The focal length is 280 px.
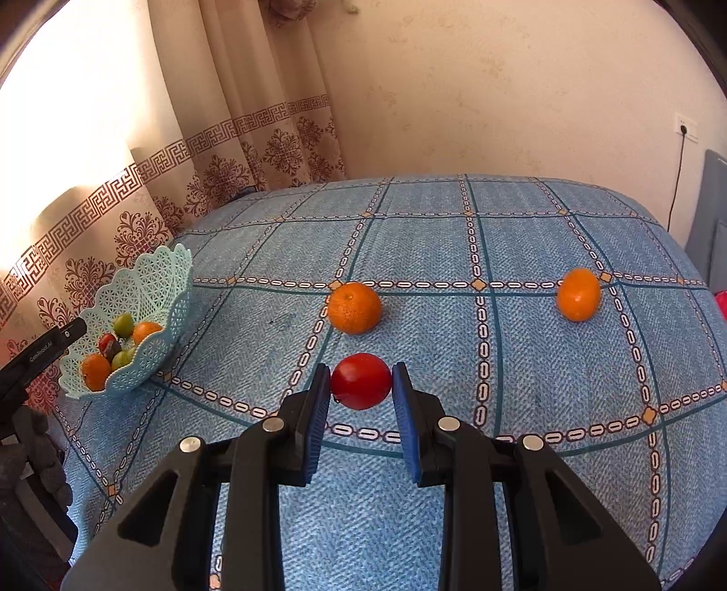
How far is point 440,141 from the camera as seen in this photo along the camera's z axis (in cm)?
87.9

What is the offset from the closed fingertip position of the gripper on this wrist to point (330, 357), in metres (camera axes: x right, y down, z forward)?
(-0.023, 0.005, 0.070)

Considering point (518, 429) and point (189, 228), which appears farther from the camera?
point (189, 228)

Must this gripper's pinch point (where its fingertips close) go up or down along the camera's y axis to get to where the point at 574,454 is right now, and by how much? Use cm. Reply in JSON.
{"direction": "down", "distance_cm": 5.1}

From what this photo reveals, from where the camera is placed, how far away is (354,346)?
20.2cm

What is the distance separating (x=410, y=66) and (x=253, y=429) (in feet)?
3.544

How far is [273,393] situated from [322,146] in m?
1.022

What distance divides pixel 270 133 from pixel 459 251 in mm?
665

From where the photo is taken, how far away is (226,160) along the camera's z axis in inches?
21.39

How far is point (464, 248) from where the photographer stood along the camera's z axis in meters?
0.254

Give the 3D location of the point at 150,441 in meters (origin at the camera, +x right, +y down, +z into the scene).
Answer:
(-0.170, 0.115, 0.157)

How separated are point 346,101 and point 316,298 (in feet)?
3.183

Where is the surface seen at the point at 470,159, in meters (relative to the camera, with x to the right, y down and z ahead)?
(0.404, -0.517, 0.884)

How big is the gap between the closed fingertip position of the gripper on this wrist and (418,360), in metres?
0.065

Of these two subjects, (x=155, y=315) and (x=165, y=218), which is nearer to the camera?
(x=155, y=315)

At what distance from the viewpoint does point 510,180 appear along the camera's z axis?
369 mm

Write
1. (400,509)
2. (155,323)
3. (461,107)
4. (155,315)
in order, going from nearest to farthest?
(400,509) → (155,323) → (155,315) → (461,107)

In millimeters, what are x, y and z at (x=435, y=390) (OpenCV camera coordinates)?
(46, 56, 163)

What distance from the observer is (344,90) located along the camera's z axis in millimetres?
836

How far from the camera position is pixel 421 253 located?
0.857 ft

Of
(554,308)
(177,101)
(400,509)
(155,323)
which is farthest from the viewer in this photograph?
(177,101)

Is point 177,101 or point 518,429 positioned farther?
point 177,101

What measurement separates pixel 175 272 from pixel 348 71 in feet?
3.154

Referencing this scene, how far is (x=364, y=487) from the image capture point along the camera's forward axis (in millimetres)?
128

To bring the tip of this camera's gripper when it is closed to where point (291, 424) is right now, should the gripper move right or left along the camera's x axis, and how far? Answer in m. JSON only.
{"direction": "left", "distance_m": 0.022}

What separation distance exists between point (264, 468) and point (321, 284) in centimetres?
21.2

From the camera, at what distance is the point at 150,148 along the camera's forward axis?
1.238 feet
